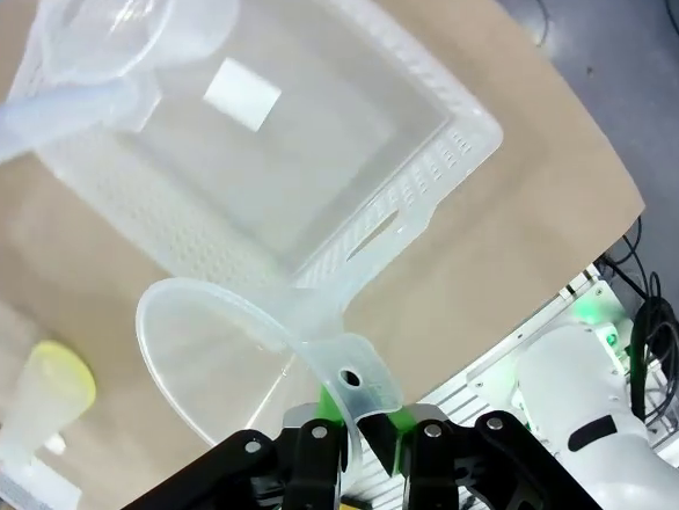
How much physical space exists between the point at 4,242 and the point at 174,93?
0.932 feet

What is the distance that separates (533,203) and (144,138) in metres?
0.319

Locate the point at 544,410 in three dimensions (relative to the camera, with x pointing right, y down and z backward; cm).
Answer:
(24.9, 18.7, -44.7)

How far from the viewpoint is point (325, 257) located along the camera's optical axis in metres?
0.341

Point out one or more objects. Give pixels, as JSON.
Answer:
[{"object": "clear plastic funnel", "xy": [223, 355]}]

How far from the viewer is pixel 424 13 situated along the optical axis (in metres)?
0.259

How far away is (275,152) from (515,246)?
0.205m

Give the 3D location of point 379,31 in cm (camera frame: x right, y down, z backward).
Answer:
(2.8, -15.7, -26.9)

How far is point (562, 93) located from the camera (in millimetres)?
271

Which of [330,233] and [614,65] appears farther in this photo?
[614,65]

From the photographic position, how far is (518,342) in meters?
0.518

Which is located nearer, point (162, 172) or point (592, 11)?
point (162, 172)

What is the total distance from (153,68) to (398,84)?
19.0cm

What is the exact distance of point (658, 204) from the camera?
1062 millimetres

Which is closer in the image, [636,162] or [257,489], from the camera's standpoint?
[257,489]

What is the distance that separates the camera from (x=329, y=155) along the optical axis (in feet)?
1.020

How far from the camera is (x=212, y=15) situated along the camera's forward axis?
0.889 ft

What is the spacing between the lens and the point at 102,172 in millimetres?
301
